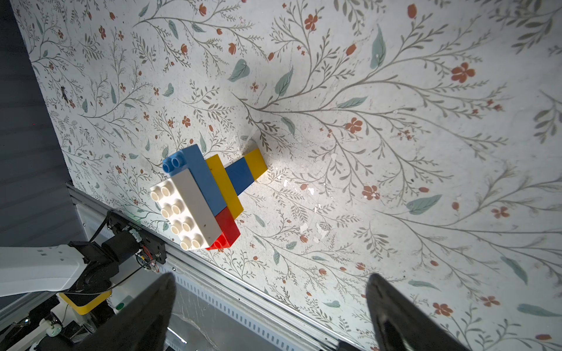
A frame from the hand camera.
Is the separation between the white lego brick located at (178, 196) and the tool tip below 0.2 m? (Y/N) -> Y.
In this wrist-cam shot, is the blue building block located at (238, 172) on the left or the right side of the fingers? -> left
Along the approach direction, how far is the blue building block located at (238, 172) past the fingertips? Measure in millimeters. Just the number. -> 139
